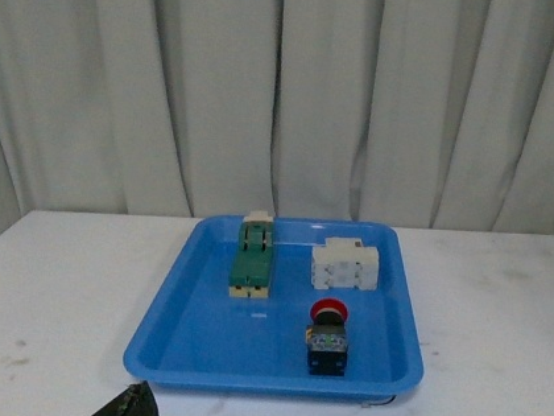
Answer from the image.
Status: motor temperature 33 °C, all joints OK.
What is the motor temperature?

33 °C

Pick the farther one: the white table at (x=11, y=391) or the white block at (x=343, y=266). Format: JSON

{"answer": "white block"}

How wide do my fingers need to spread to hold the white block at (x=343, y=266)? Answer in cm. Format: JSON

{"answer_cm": 7.4}

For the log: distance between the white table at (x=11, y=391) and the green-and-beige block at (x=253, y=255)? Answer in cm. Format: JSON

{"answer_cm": 27.8}

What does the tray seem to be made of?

It seems to be made of plastic.

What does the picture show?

A blue tray holding three small electrical-looking parts sits on a white table in front of pale grey curtains.

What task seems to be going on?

Probably picking or sorting parts

